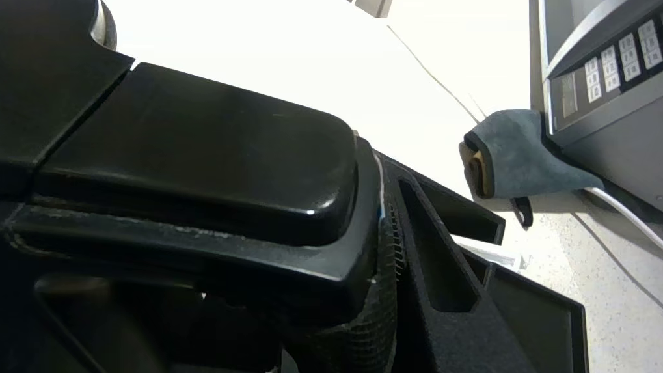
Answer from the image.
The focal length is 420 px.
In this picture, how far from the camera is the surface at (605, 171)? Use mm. 561 mm
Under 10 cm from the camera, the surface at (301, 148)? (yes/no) yes
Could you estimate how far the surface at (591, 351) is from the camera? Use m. 0.469 m
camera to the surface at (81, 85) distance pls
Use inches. 2.7 in
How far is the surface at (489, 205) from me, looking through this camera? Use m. 0.489 m
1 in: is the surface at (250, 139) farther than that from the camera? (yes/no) yes
